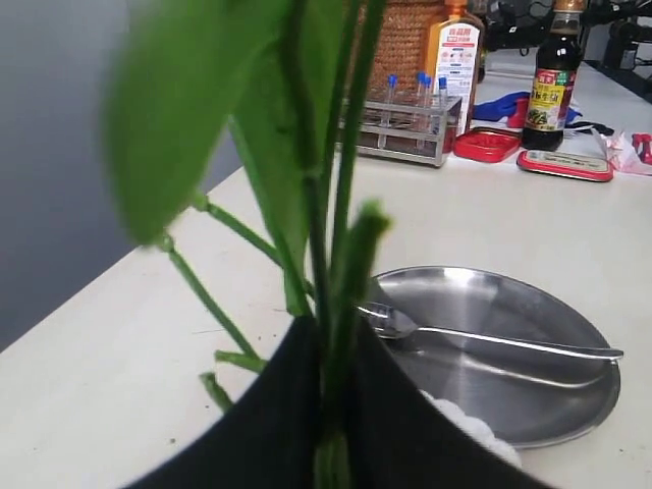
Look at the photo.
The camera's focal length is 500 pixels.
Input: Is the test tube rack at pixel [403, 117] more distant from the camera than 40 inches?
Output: no
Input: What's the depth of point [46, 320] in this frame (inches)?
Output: 16.1
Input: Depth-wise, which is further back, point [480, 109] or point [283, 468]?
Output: point [480, 109]
